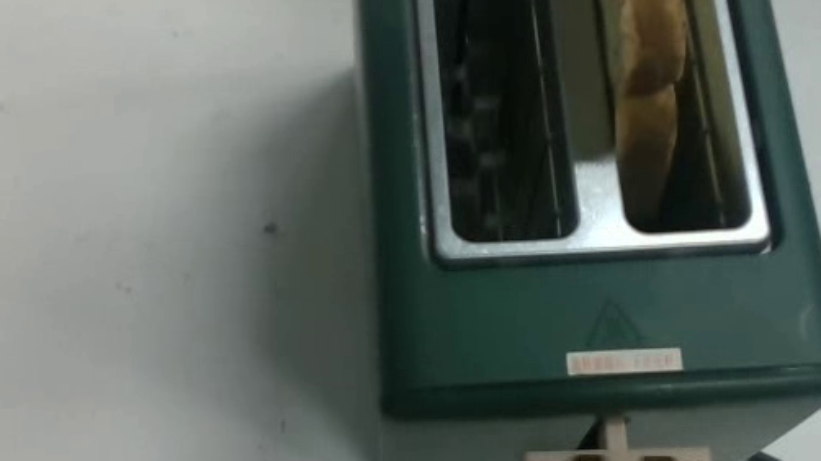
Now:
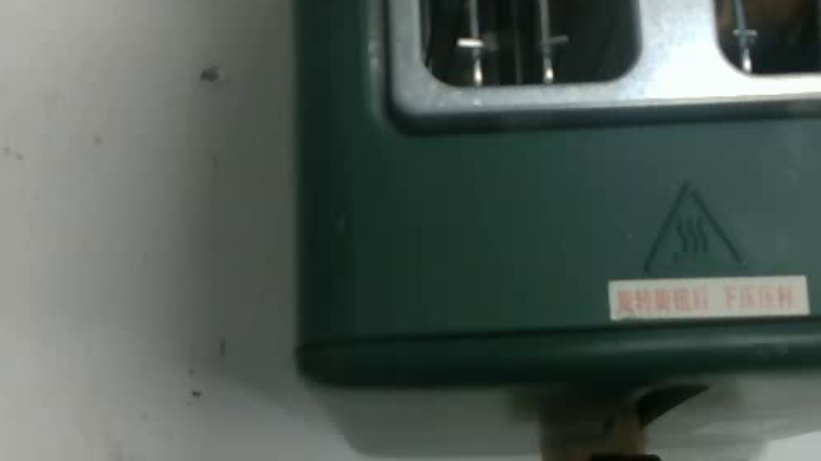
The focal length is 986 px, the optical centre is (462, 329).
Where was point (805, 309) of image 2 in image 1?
[680, 367]
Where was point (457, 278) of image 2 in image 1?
[477, 353]
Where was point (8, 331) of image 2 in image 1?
[121, 419]
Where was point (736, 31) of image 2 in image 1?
[634, 210]
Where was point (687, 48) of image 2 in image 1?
[606, 219]
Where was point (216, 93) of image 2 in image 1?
[276, 243]
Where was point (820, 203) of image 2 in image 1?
[687, 306]
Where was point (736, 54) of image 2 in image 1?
[635, 222]
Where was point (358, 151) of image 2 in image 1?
[417, 280]
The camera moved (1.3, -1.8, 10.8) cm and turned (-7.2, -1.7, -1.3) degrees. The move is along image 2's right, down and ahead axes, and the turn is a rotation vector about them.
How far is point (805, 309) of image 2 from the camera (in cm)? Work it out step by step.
Same point in image 1: (680, 367)
Lens distortion: small
With the camera's turn undone = (680, 367) rotated by (7.2, 1.7, 1.3) degrees = (712, 248)
Parallax in x = 712 - 805 = -93 px
Pixels from centre = 712 - 462 = 250 px
Depth = (focal length · move right - pixels from centre · move ahead) / parallax = (986 · 1.3 - 250 · 10.8) / (-93) = (1281.8 - 2700) / (-93) = -1418.2 / (-93) = 15.2 cm
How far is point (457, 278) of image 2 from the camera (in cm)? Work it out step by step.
Same point in image 1: (477, 353)
Lens distortion: small
With the camera's turn undone = (477, 353) rotated by (7.2, 1.7, 1.3) degrees = (507, 229)
Parallax in x = 507 - 457 = 50 px
Pixels from centre = 507 - 462 = 45 px
Depth = (focal length · move right - pixels from centre · move ahead) / parallax = (986 · 1.3 - 45 · 10.8) / 50 = (1281.8 - 486) / 50 = 795.8 / 50 = 15.9 cm
